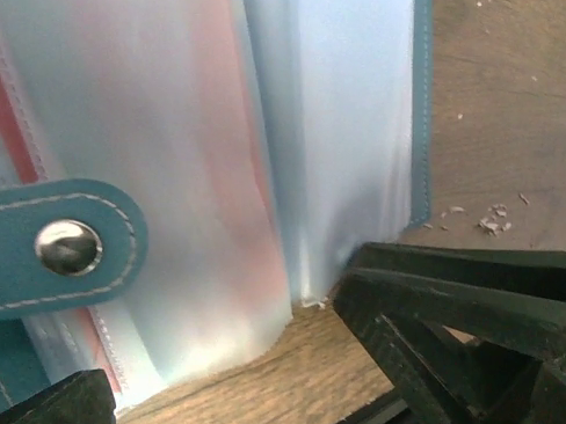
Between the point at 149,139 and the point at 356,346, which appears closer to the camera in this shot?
the point at 149,139

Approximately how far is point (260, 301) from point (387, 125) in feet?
0.240

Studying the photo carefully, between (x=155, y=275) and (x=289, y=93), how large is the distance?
0.059 m

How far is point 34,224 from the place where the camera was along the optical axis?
0.074m

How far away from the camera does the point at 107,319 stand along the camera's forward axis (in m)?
0.104

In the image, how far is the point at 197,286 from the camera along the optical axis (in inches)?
4.49

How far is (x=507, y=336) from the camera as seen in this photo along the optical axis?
114 mm

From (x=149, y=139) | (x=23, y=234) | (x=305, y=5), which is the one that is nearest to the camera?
(x=23, y=234)

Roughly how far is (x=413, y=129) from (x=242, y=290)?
0.089m

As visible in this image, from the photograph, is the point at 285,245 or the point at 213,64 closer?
the point at 213,64

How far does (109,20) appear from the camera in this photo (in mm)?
91

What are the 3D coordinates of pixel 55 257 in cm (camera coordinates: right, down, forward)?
(-3.7, 0.7, 7.6)

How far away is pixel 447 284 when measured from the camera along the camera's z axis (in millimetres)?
129

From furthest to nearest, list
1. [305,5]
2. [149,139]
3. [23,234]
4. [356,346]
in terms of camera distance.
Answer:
[356,346] → [305,5] → [149,139] → [23,234]

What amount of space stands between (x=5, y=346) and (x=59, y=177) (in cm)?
3.9

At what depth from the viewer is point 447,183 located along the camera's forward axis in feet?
0.667

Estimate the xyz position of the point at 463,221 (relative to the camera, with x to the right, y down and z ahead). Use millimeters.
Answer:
(89, 5, 219)

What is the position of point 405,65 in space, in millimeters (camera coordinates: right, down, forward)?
(41, -49, 152)

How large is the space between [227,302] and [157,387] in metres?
0.027

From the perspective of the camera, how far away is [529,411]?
118mm

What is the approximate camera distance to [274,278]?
0.131 metres

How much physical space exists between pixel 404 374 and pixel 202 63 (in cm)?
10.4

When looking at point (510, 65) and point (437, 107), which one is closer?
point (437, 107)
